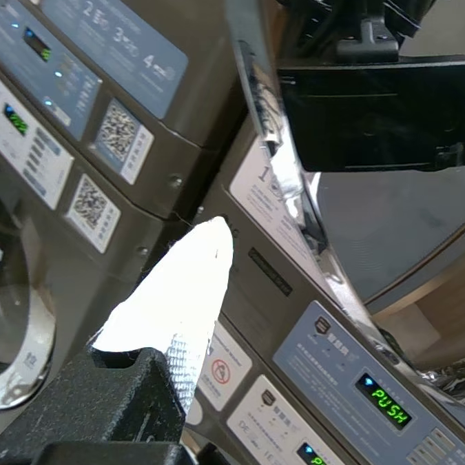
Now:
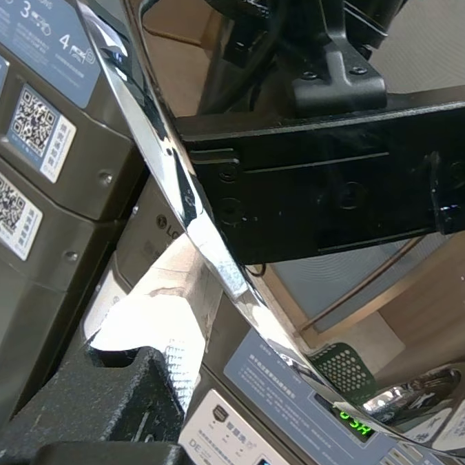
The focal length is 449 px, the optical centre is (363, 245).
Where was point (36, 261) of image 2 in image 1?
[112, 254]
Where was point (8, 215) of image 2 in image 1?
[91, 213]
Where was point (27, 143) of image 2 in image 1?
[112, 150]
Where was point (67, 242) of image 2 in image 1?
[139, 238]
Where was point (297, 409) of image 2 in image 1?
[339, 396]
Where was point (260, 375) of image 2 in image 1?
[306, 363]
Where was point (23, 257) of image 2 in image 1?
[101, 250]
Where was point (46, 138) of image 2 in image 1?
[127, 145]
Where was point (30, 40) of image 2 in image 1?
[120, 61]
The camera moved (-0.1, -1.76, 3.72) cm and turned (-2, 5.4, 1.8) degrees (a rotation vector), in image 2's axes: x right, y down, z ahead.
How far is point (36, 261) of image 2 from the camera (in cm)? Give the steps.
In image 1: (112, 254)
Lens distortion: small
Without the rotation = (112, 254) rotated by (2, -5.4, -1.8) degrees = (54, 247)
Disparity in x = 54 - 36 = 18 px
Pixels from centre = 54 - 363 = -309 px
Depth = (focal length × move right - pixels from centre × move ahead) / disparity = (449 × (-0.1) - (-309) × 3.72) / 18 = (-44.9 - (-1149.48)) / 18 = 1104.58 / 18 = 61.4 cm
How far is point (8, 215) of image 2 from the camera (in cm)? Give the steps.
In image 1: (91, 213)
Lens distortion: too large to triangulate
Depth by eye ≈ 59.9 cm
